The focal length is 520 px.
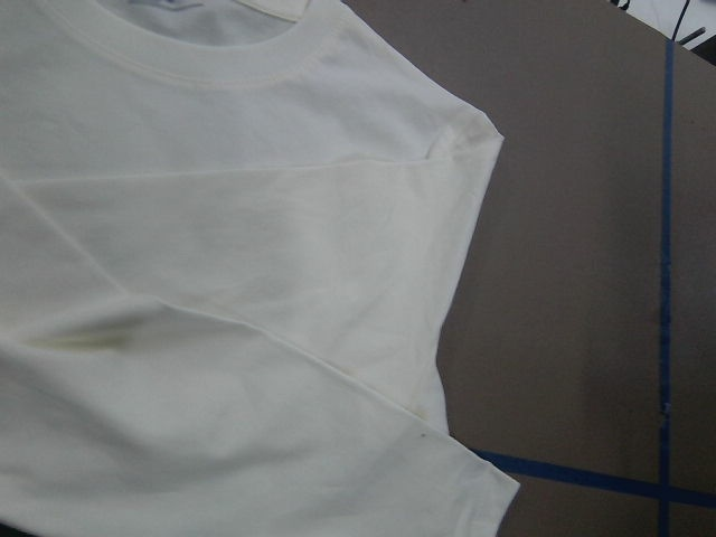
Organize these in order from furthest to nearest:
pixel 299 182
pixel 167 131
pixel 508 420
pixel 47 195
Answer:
pixel 508 420 → pixel 299 182 → pixel 167 131 → pixel 47 195

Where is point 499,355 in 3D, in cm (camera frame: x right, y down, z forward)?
(9.1, 5.4, 33.5)

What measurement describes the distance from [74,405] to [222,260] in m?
0.10

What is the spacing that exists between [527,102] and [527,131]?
24 millimetres

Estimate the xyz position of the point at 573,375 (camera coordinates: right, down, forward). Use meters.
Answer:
(0.147, 0.071, 0.356)

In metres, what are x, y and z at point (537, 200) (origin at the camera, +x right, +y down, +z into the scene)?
(0.129, -0.051, 0.374)

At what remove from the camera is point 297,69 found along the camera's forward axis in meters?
0.32

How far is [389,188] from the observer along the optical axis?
1.075 feet

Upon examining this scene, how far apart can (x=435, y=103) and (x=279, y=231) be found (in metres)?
0.15

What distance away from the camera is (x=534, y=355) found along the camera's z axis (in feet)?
1.14

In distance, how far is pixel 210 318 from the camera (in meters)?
0.27

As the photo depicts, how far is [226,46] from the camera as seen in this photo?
0.30 meters

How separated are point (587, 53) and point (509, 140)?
12.9 cm

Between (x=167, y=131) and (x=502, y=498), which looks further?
(x=502, y=498)

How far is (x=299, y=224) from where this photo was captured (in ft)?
0.98

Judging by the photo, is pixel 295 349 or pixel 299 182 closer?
pixel 295 349

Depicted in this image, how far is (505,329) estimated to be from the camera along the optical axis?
1.119ft

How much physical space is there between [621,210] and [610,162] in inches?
1.57

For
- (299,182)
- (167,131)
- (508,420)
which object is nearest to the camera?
(167,131)

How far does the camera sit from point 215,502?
0.25 metres

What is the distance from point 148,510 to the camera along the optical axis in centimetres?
23.9

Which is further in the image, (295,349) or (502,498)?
(502,498)

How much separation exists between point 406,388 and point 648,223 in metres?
0.26
